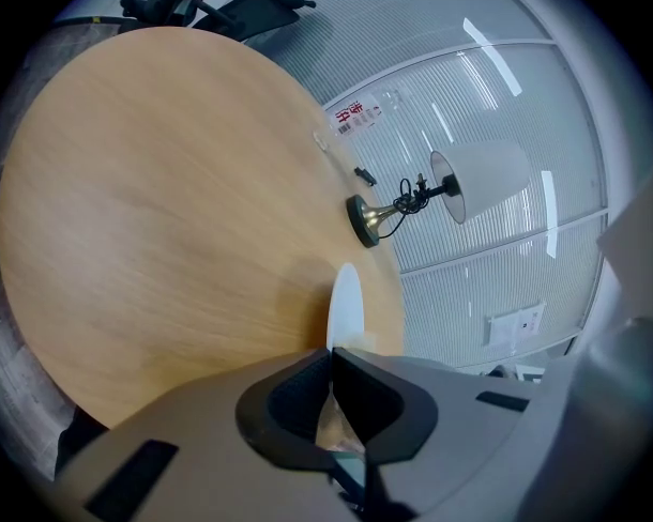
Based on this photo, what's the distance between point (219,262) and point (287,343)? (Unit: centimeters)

8.4cm

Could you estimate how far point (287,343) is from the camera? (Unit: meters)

0.125m

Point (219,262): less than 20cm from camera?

yes

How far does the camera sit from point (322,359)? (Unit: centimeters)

9.0cm

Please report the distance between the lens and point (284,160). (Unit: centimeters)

20.2cm

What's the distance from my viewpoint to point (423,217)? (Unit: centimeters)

78.3cm

